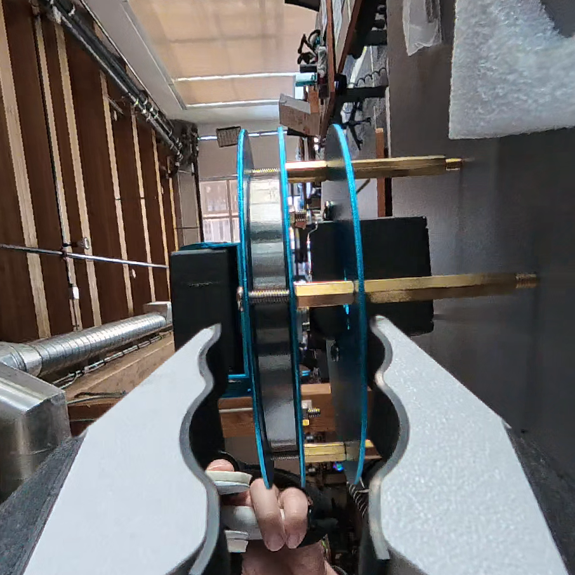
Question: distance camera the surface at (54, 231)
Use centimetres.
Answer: 484.1

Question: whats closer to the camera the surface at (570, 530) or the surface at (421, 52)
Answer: surface at (570, 530)

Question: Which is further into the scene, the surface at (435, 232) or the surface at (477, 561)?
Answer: surface at (435, 232)

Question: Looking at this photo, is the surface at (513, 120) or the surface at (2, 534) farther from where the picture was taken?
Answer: surface at (513, 120)

